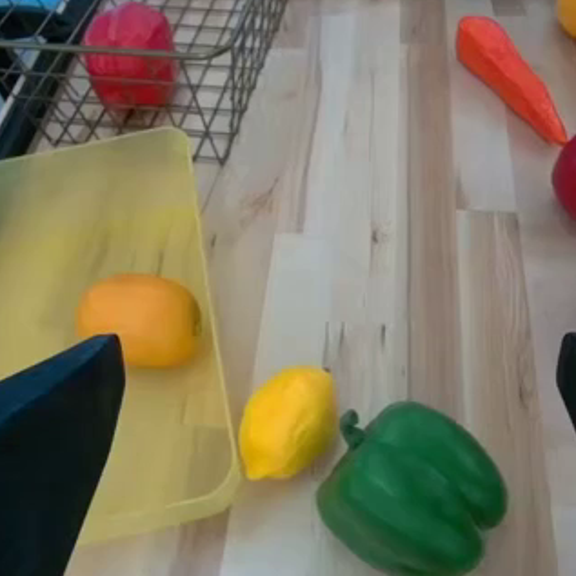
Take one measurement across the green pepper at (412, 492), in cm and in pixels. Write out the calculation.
Real size ≈ 7.2 cm
Endpoints: (344, 456), (483, 530)
Size in the image = sqrt((483 - 344)^2 + (530 - 456)^2) = 157 px
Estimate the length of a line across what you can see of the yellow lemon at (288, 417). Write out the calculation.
Real size ≈ 5.7 cm
Endpoints: (288, 369), (288, 476)
Size in the image = 476 - 369 = 107 px
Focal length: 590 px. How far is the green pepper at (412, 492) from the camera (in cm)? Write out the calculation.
Distance from the camera = focal length * real size / size in the image = 590 * 7.2 / 157 = 27.1 cm
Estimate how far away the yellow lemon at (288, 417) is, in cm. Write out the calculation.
Distance from the camera = focal length * real size / size in the image = 590 * 5.7 / 107 = 31.4 cm
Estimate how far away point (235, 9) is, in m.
0.593
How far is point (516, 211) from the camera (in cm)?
42.9
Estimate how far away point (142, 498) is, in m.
0.338
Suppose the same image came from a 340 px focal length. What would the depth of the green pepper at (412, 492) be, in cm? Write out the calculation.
Distance from the camera = focal length * real size / size in the image = 340 * 7.2 / 157 = 15.6 cm
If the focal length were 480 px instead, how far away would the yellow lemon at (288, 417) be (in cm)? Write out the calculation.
Distance from the camera = focal length * real size / size in the image = 480 * 5.7 / 107 = 25.6 cm
